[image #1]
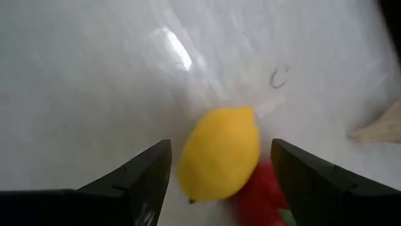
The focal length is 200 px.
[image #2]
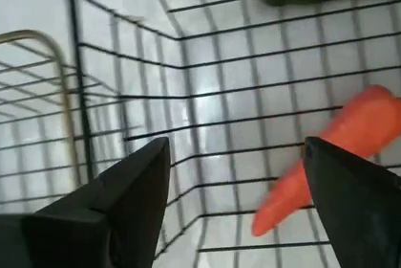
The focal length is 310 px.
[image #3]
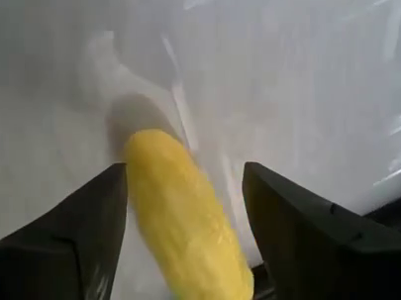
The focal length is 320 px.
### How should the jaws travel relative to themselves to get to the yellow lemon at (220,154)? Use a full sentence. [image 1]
Using the gripper's own axes, the move from the fingertips to the yellow lemon at (220,154) is 0.0 cm to the left, 0.7 cm down and 0.5 cm forward.

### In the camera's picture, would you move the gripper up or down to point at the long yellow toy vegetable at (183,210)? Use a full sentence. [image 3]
Judging by the wrist camera, the tool tip reaches alignment with the long yellow toy vegetable at (183,210) by moving down.

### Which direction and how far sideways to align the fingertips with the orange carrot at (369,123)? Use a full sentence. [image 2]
The left-right offset of the orange carrot at (369,123) with respect to the end effector is 9.6 cm to the right.

